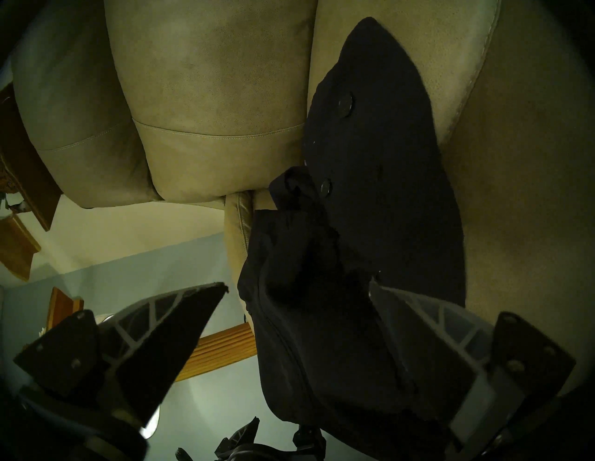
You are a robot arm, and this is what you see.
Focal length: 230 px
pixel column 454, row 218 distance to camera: 5.9 inches
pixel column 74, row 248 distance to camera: 45.2 inches
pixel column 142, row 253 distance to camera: 55.4 inches
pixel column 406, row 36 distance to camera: 6.0 inches
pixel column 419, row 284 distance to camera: 6.5 inches
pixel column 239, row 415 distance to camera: 34.9 inches
